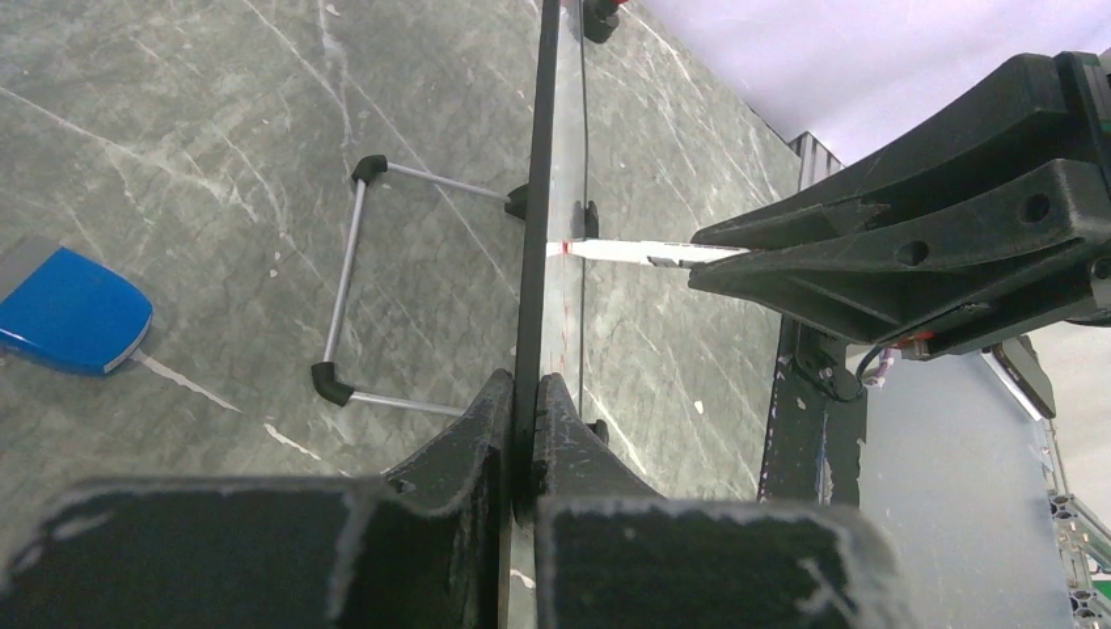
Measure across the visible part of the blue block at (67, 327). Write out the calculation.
Actual span ≈ 4.5 cm
Edge pixels: (50, 365), (98, 263)
Apparent span = √((98 - 50)² + (365 - 263)²) = 113 px
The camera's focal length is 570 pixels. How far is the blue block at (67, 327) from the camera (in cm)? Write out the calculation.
Depth = focal length · actual span / apparent span = 570 · 4.5 / 113 = 22.7 cm
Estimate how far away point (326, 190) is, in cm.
32.8
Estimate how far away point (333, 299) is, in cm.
30.6
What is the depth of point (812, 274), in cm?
21.0
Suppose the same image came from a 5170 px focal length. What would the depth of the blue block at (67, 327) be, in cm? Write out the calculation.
Depth = focal length · actual span / apparent span = 5170 · 4.5 / 113 = 205.9 cm
